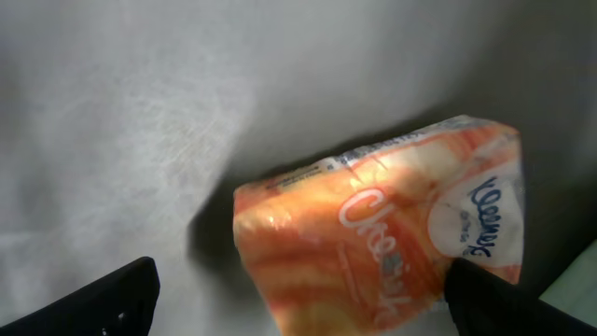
The surface at (x=91, y=244) has a depth from the camera of 11.1 cm.
From the viewpoint of this photo, the surface at (x=54, y=267) is 11.3 cm away.
Seen from the camera, the surface at (x=72, y=99) lies at a depth of 10.0 cm.
From the lens, the surface at (x=245, y=77) is about 9.8 cm away.
In camera coordinates, the surface at (x=250, y=99) has a depth of 10.0 cm.
The surface at (x=328, y=121) has a depth from the camera of 10.1 cm.
